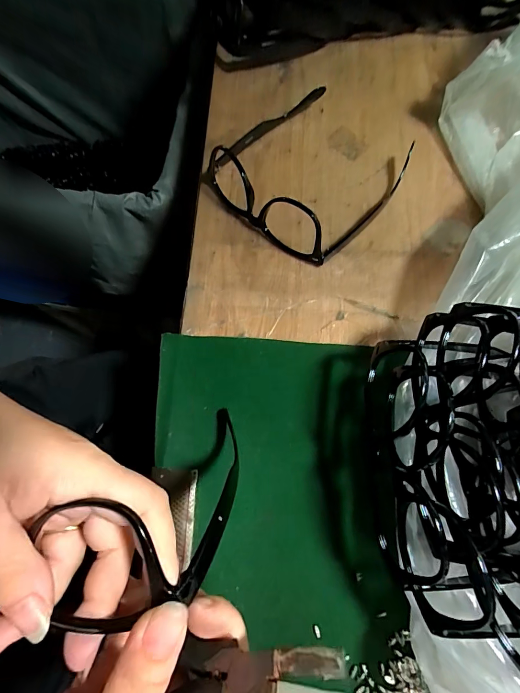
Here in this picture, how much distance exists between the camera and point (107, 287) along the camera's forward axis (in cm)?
56.2

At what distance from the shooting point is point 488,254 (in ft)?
0.812

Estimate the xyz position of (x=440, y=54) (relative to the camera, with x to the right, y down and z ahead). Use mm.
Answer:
(206, -333, 405)

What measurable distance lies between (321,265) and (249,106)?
8.36 inches

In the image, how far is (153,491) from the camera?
150 millimetres

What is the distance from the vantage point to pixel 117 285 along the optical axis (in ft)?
1.822

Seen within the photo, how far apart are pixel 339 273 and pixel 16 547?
0.283 meters

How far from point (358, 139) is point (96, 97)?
640mm

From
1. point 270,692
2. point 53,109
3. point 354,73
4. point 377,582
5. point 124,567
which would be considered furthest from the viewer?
point 53,109

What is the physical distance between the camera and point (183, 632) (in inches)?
5.19

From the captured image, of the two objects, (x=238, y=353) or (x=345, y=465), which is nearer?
(x=345, y=465)

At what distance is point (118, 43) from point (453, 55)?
520 mm

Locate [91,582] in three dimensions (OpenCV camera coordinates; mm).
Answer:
(-70, 98, 148)

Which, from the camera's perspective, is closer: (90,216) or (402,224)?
(402,224)

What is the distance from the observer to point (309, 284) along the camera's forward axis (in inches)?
12.33

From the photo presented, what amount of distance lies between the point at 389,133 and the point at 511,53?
10.5 cm

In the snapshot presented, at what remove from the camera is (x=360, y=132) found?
1.185 feet

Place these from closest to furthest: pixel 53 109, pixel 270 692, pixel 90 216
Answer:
1. pixel 270 692
2. pixel 90 216
3. pixel 53 109

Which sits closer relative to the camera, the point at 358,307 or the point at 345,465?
the point at 345,465

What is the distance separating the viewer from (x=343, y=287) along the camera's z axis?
0.310m

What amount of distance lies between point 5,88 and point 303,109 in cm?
73.5

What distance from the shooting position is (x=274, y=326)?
0.298m

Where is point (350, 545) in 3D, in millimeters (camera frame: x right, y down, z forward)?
(62, 136, 242)
